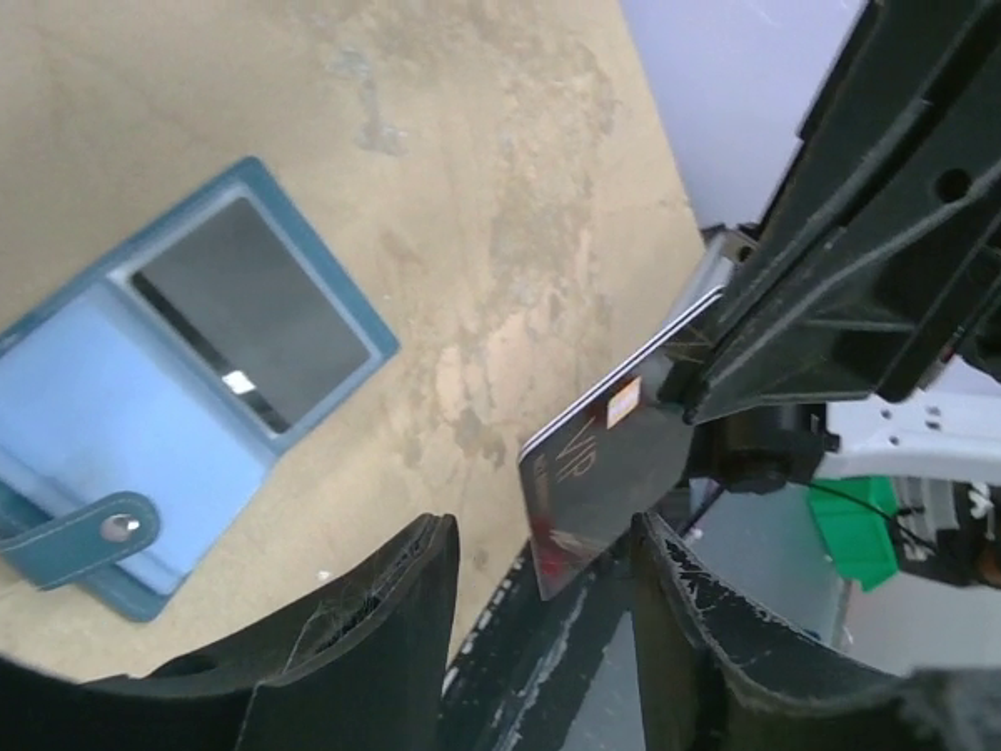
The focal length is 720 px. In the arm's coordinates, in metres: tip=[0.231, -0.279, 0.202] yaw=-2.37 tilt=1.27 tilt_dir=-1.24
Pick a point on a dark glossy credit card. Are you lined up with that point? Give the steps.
Dark glossy credit card: pixel (606, 458)
Spot straight below the gripper: (542, 528)
Gap right in the picture ≈ 0.009 m
Gap up in the picture ≈ 0.015 m
Picture right, in the arm's axes = (cos(yaw), sin(yaw)) = (cos(-2.37), sin(-2.37)) = (-0.717, -0.697)
Picture up, in the arm's axes = (-sin(yaw), cos(yaw)) = (0.697, -0.717)
Move = gap right * picture right + gap up * picture up = 0.009 * (-0.717, -0.697) + 0.015 * (0.697, -0.717) = (0.004, -0.017) m
Target = tip + move = (0.231, -0.279) + (0.004, -0.017) = (0.235, -0.296) m
Length of the move = sqrt(0.004^2 + (-0.017)^2) = 0.017 m
Lined up (within 0.02 m)? 0.017 < 0.02, so yes
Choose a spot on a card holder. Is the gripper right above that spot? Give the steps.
Card holder: pixel (109, 429)
Spot straight below the gripper: (542, 528)
Gap right in the picture ≈ -0.013 m
Gap up in the picture ≈ 0.038 m
Picture right, in the arm's axes = (cos(yaw), sin(yaw)) = (cos(-2.37), sin(-2.37)) = (-0.717, -0.697)
Picture up, in the arm's axes = (-sin(yaw), cos(yaw)) = (0.697, -0.717)
Move = gap right * picture right + gap up * picture up = -0.013 * (-0.717, -0.697) + 0.038 * (0.697, -0.717) = (0.036, -0.018) m
Target = tip + move = (0.231, -0.279) + (0.036, -0.018) = (0.267, -0.297) m
Length of the move = sqrt(0.036^2 + (-0.018)^2) = 0.040 m
Lined up (within 0.02 m)? 0.040 >= 0.02, so no
